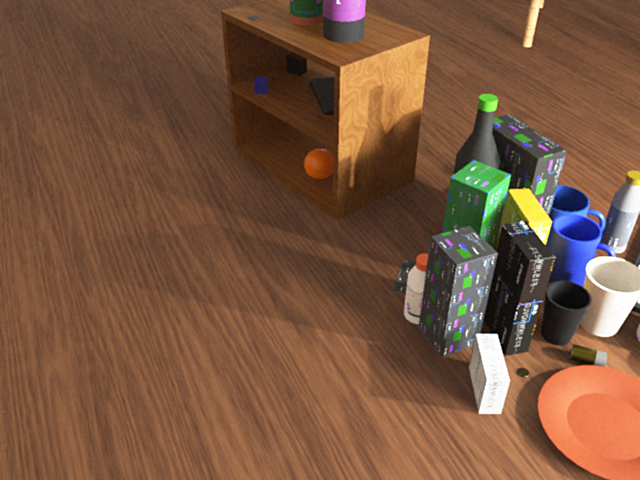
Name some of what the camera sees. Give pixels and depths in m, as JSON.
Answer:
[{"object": "mug", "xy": [573, 250], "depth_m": 1.106}]

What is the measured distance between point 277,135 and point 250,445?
33.27 inches

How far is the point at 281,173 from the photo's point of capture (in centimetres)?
142.8

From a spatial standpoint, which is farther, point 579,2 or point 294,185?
point 579,2

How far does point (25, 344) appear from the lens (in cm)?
105.2

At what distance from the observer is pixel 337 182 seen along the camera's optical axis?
49.57 inches

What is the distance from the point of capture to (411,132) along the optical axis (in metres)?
1.337

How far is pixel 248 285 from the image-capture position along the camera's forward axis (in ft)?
3.818

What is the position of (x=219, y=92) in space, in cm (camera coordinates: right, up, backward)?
(-27.3, 40.0, -177.4)

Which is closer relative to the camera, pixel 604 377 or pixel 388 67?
pixel 604 377

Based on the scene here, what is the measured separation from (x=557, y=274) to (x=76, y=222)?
0.925 metres

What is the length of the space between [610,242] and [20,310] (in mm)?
1068

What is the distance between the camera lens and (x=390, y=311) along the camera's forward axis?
3.650ft

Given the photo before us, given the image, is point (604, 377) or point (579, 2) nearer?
point (604, 377)

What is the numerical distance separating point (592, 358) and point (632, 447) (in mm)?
147

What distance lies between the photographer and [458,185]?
1057 millimetres

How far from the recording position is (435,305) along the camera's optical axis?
1.006 m

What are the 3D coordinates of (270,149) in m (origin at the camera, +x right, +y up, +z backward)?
(-0.114, 0.209, -1.509)
